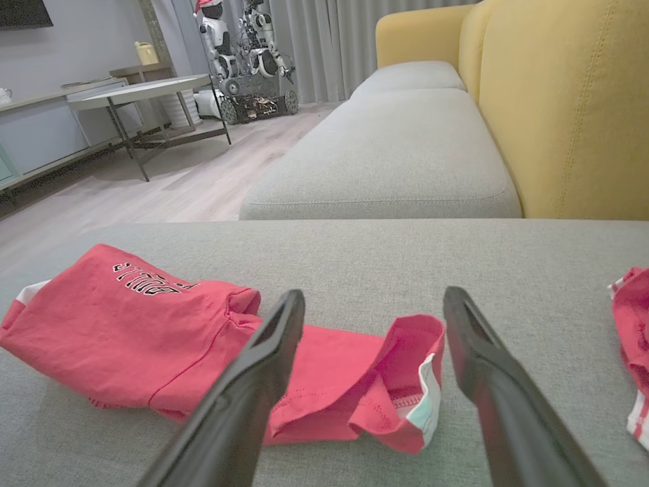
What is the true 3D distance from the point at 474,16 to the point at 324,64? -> About 2.246 m apart.
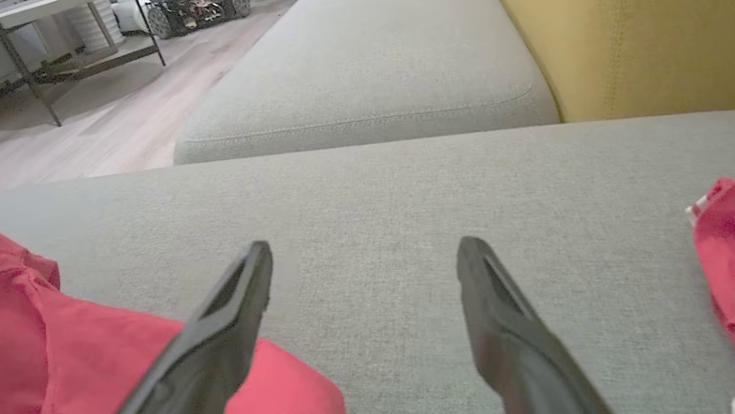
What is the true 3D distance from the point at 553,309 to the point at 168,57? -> About 2.877 m apart.
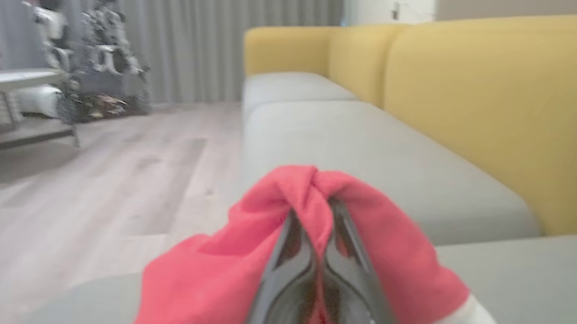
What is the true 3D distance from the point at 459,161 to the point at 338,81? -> About 1.679 m apart.
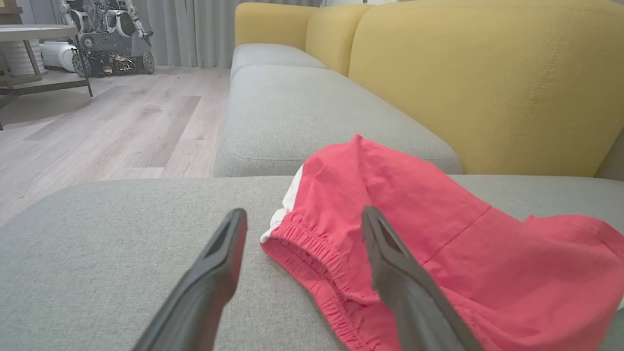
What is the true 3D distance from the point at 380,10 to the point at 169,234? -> About 1.341 m apart.
